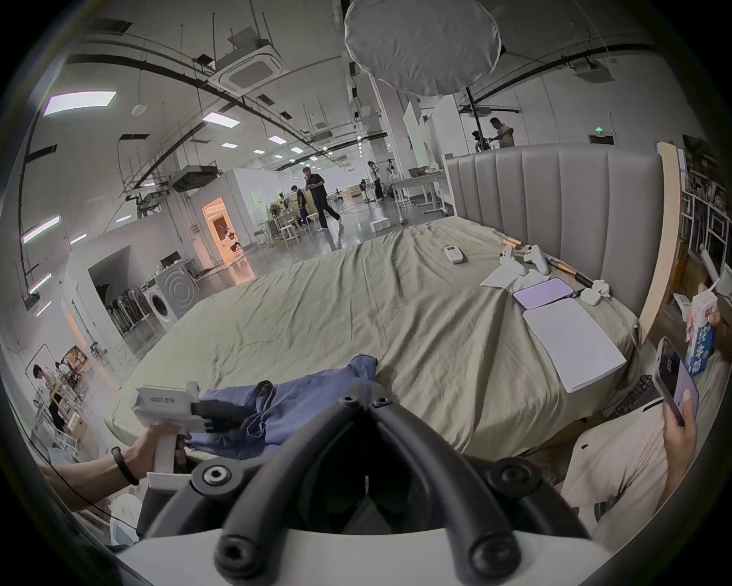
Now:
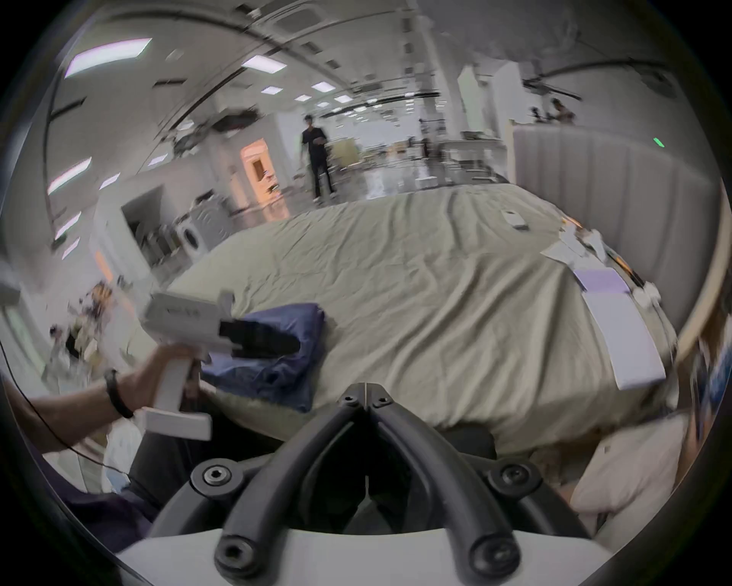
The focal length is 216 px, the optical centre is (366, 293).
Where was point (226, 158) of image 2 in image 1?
[189, 217]
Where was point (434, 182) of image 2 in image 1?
[387, 223]
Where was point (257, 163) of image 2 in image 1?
[219, 220]
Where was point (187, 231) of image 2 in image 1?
[154, 297]
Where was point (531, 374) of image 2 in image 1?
[468, 405]
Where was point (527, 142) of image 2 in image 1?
[461, 174]
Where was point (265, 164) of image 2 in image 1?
[227, 221]
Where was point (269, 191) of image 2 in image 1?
[232, 249]
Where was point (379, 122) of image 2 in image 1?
[333, 169]
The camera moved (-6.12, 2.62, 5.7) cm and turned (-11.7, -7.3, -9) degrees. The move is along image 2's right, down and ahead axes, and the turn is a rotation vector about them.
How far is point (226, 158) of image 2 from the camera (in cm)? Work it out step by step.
Same point in image 1: (189, 217)
Lens distortion: too large to triangulate
Depth ≈ 551.4 cm
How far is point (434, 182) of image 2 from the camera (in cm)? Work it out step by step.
Same point in image 1: (387, 223)
Lens distortion: too large to triangulate
Depth ≈ 302.6 cm
